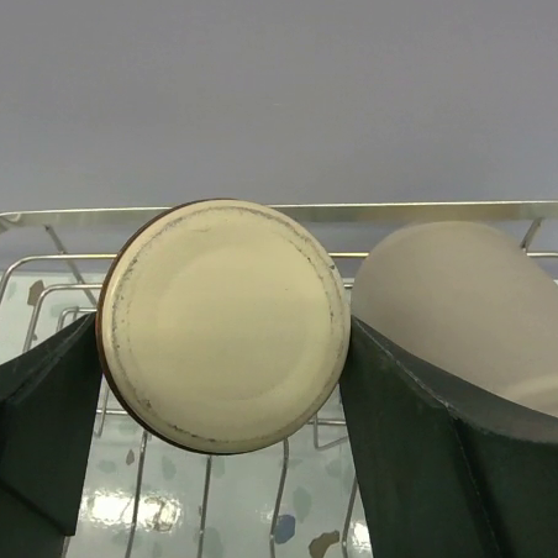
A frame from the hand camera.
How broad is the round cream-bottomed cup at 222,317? Approx. 6.2 cm
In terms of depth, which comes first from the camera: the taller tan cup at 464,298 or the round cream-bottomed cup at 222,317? The round cream-bottomed cup
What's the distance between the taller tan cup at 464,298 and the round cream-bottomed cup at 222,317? Approx. 9.1 cm
